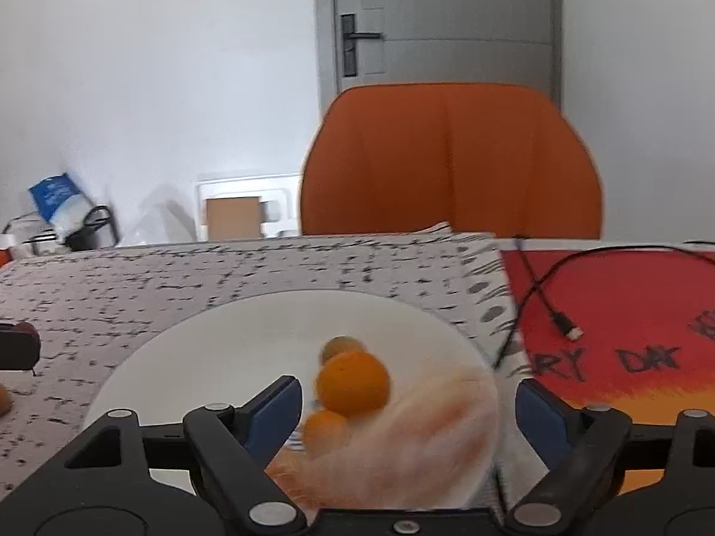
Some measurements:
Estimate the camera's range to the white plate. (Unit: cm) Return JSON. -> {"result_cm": 26.1}
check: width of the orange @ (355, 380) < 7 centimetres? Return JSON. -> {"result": true}
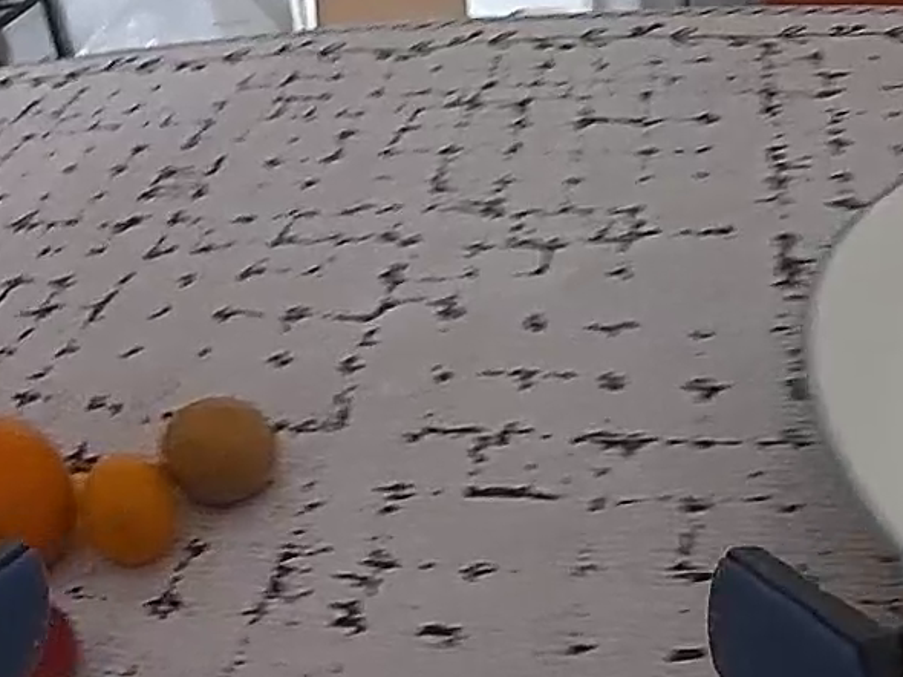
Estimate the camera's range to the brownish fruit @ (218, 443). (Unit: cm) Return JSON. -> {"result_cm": 25.7}
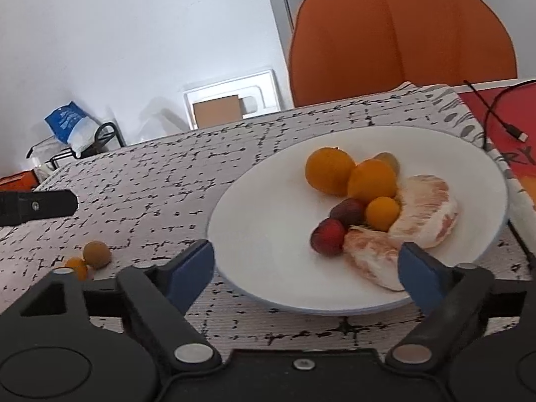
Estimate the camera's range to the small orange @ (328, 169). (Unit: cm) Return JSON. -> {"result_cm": 28.3}
